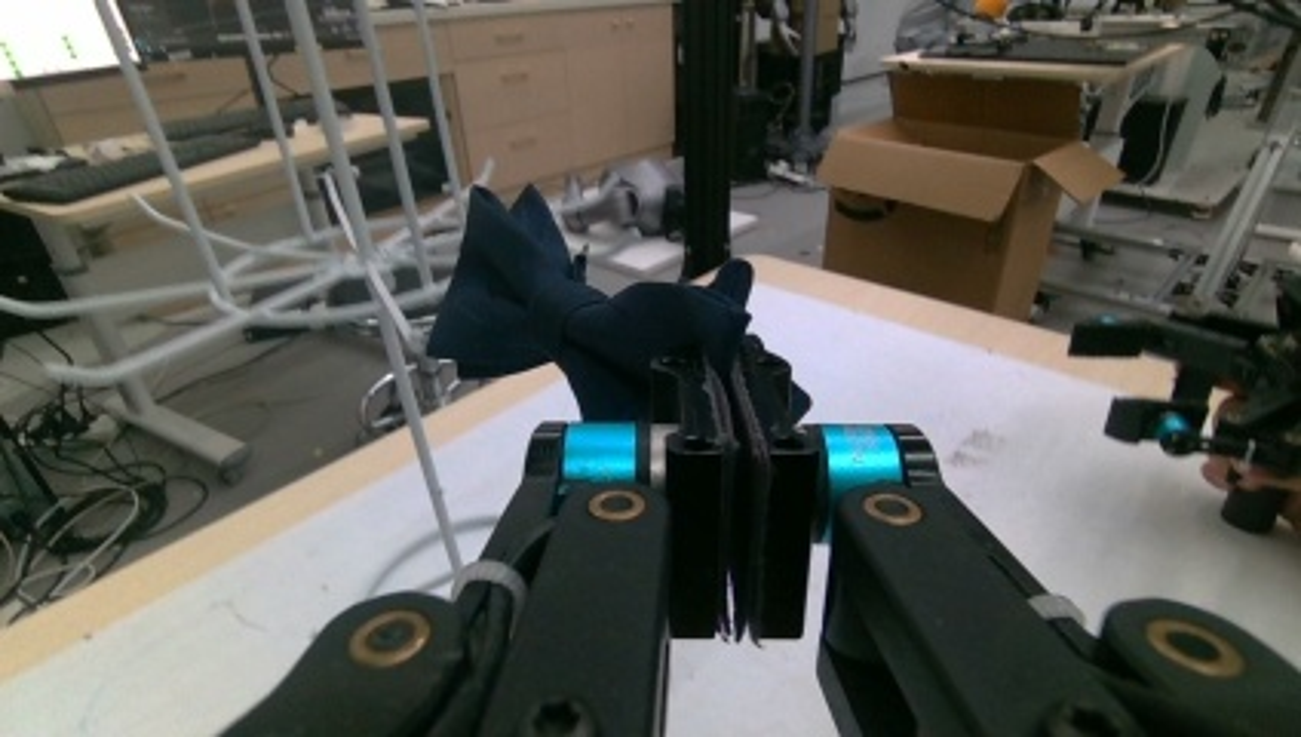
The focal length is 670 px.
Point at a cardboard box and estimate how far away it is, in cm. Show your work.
Location: (946, 176)
Edge pixels: (831, 146), (1057, 206)
Size in pixels = √((1057 - 831)² + (206 - 146)²) = 234 px
Physical size ≈ 58.7 cm
Depth = focal length · physical size / size in pixels = 670 · 58.7 / 234 = 168.1 cm
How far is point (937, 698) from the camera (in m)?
0.05
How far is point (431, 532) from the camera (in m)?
0.40
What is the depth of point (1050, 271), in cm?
227.7
